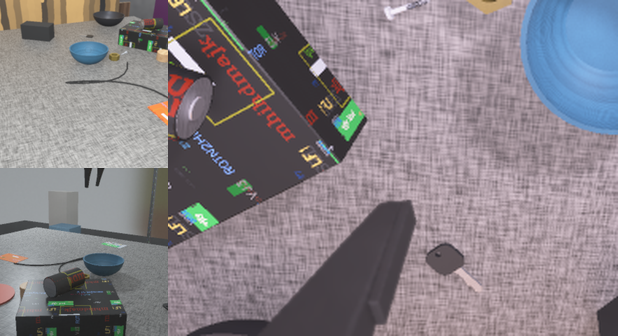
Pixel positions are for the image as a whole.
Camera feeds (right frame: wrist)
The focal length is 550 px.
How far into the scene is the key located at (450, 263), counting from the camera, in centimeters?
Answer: 39.9 centimeters
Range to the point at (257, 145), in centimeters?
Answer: 31.8 centimeters
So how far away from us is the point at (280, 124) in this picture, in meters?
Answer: 0.309 meters
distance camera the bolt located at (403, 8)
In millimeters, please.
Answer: 309 millimeters
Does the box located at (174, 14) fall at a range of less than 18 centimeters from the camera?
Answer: No
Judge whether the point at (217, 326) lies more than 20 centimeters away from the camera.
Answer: Yes
